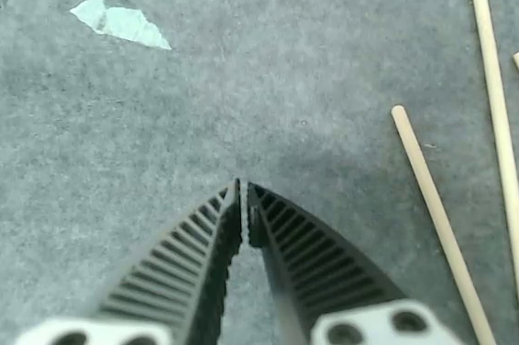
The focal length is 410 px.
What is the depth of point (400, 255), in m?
0.154
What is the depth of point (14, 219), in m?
0.152
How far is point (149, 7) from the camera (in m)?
0.166
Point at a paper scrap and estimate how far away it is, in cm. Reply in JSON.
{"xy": [119, 22], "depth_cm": 16.4}
